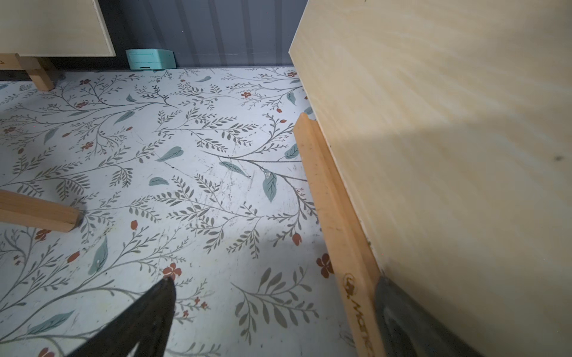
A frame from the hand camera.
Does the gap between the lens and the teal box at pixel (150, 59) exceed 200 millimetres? Yes.
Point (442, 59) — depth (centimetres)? 8.1 centimetres.
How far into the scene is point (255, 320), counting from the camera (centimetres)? 14.5 centimetres.
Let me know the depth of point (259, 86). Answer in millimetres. 331 millimetres.
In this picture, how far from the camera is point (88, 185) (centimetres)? 22.0 centimetres.
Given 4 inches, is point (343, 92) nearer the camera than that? No.
